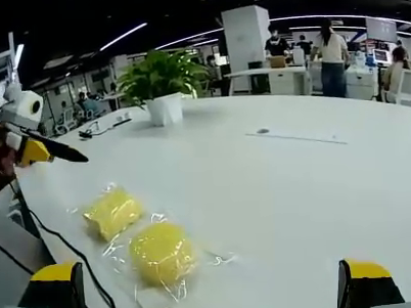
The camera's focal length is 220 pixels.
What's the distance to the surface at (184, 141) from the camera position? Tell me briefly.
Estimated at 671 mm.
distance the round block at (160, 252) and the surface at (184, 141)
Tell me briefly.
That's roughly 474 mm.
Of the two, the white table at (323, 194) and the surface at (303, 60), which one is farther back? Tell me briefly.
The surface at (303, 60) is the farther one.
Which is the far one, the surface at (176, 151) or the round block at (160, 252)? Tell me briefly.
The farther one is the surface at (176, 151).
